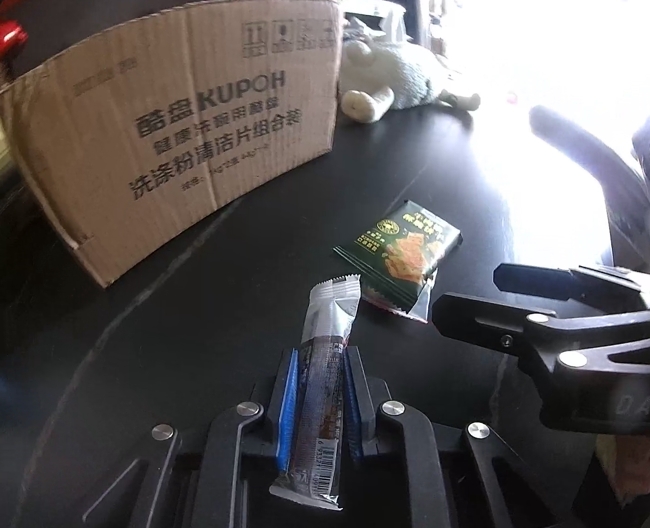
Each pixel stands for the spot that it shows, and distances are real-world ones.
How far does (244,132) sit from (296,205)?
0.068 meters

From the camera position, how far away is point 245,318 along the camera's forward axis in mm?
149

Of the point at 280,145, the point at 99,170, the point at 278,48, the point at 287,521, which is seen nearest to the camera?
the point at 287,521

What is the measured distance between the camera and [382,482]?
9.8 cm

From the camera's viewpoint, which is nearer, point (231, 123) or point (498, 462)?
point (498, 462)

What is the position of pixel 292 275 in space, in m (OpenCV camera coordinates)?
(-0.020, 0.007, 0.169)

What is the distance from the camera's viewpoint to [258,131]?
0.591ft

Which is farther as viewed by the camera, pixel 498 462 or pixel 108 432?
pixel 108 432

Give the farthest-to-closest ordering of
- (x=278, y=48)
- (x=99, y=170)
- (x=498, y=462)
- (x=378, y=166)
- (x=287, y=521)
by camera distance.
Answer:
(x=378, y=166), (x=278, y=48), (x=99, y=170), (x=287, y=521), (x=498, y=462)

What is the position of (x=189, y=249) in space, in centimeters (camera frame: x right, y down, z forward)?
(-9.2, -1.1, 17.8)

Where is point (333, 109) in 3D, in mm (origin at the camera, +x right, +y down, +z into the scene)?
(8, -137, 223)

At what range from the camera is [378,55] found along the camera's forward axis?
307 millimetres

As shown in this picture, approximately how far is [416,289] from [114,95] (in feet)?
0.608

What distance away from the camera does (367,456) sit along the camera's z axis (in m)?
0.060

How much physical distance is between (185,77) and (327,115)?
0.135 m

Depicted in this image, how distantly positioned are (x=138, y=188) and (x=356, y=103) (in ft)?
0.840

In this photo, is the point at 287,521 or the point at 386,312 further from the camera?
the point at 386,312

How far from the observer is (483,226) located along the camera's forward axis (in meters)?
0.212

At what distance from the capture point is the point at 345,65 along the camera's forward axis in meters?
0.335

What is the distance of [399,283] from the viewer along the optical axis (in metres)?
0.145

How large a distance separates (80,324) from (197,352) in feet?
0.320

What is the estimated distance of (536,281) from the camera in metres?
0.134

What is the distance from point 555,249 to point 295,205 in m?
0.247
